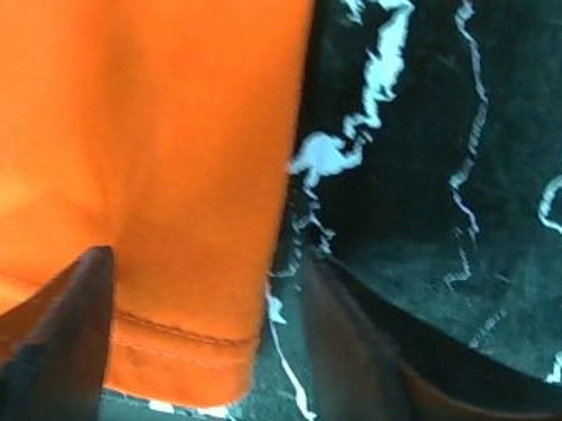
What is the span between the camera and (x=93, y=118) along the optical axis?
14.3 centimetres

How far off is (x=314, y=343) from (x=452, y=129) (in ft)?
0.166

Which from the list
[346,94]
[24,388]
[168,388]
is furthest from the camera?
[168,388]

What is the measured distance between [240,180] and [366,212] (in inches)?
1.13

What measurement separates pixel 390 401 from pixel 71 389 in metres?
0.052

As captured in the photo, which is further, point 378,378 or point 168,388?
point 168,388

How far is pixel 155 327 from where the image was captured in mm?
155

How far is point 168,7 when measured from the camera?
130 millimetres

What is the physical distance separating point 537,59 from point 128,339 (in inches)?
4.25

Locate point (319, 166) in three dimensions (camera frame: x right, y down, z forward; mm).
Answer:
(8, -10, 145)

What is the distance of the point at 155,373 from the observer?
158 millimetres

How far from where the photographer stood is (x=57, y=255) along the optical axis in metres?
0.158

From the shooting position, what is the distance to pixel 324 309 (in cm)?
12.0

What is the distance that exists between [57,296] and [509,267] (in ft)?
0.304

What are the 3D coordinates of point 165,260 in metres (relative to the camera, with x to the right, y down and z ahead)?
(-0.027, 0.011, 0.149)

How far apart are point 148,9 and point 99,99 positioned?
0.023 metres

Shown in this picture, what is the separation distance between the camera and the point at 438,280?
0.149 m

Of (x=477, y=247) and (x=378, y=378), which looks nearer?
(x=378, y=378)

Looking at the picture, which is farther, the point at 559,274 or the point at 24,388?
the point at 559,274

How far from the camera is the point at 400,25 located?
129 mm

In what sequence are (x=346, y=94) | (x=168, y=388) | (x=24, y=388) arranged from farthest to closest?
1. (x=168, y=388)
2. (x=346, y=94)
3. (x=24, y=388)

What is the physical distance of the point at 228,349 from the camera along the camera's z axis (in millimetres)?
153

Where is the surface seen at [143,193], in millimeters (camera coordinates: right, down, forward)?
(-31, -4, 145)
